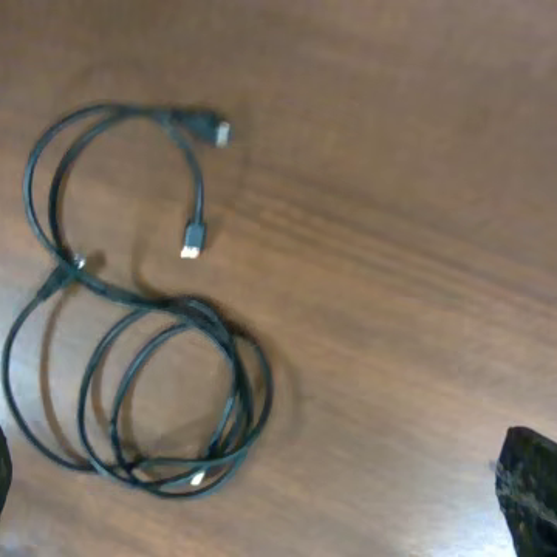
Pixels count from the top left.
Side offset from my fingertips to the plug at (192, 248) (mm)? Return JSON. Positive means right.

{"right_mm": -49}

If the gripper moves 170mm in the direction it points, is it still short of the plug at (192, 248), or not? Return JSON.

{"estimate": true}

